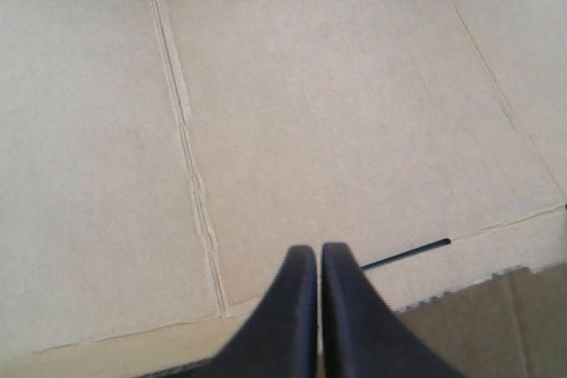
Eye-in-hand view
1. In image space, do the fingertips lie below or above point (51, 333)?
above
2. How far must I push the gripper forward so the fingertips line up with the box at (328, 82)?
8.4in
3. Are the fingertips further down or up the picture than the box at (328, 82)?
down
